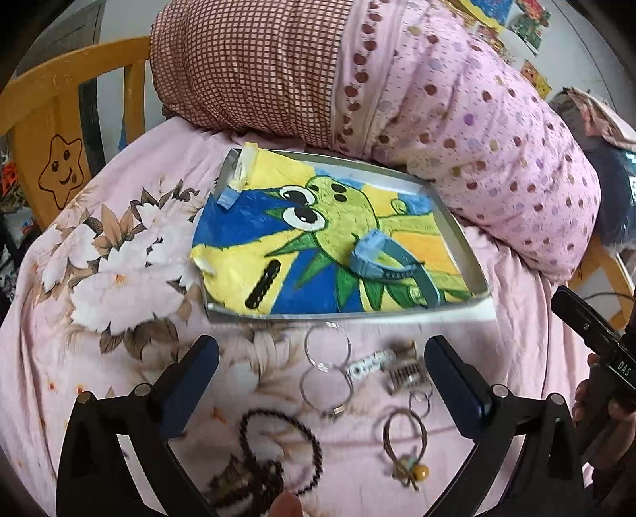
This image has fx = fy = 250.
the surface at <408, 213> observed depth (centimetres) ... 37.9
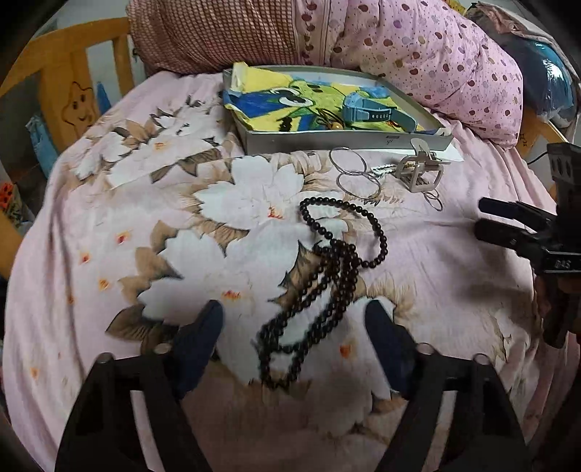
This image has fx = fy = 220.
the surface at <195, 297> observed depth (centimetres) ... 12.4
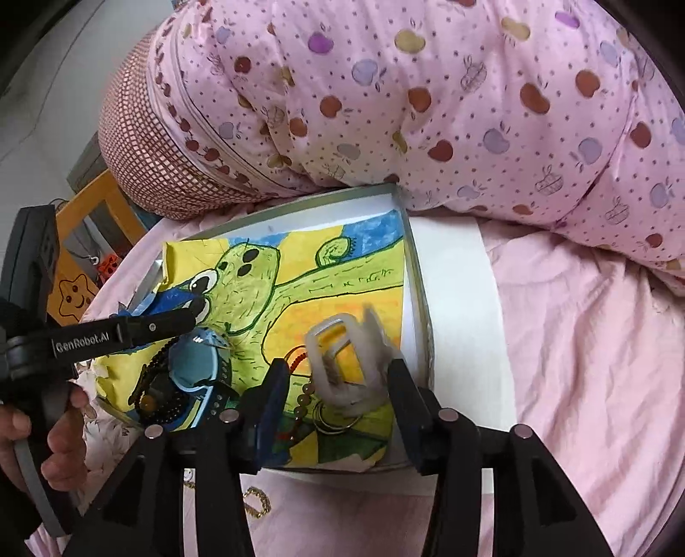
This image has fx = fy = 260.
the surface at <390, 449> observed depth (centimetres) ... 13.1
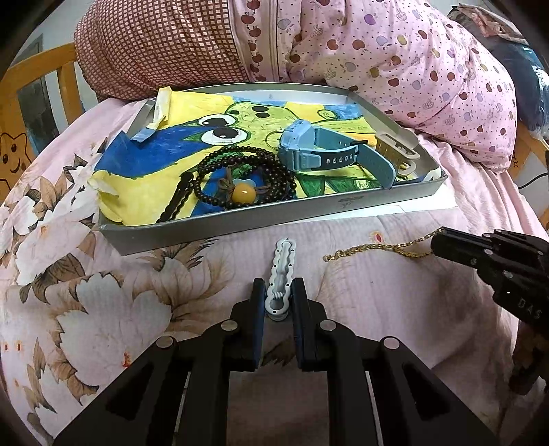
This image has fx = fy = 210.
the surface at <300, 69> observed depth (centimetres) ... 28.1
